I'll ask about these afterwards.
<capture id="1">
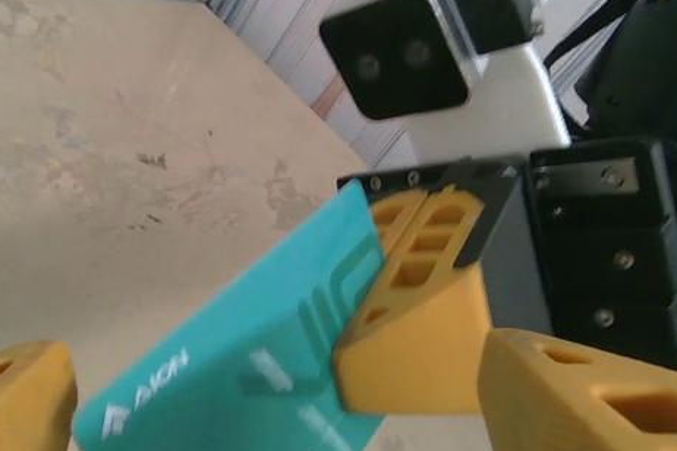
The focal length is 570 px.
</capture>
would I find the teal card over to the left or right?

left

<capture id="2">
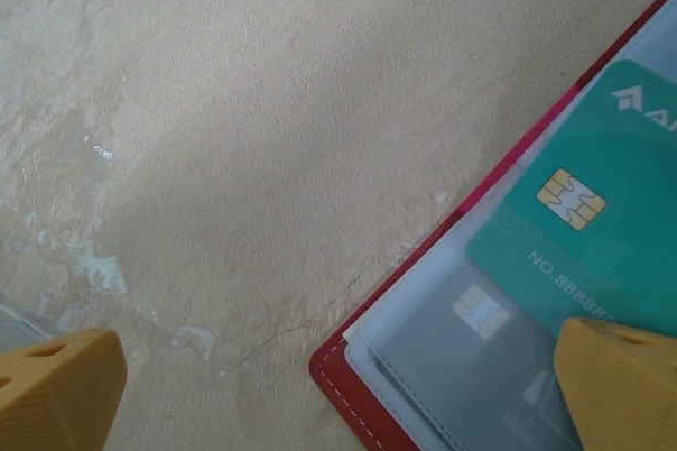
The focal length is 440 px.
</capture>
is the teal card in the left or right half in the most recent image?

right

